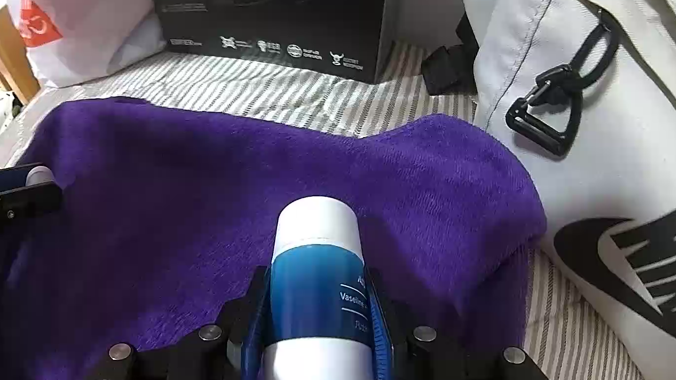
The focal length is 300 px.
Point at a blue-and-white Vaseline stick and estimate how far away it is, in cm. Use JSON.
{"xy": [318, 355], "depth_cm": 7.6}
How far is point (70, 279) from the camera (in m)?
0.14
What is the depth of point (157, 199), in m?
0.16
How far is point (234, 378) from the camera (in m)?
0.06
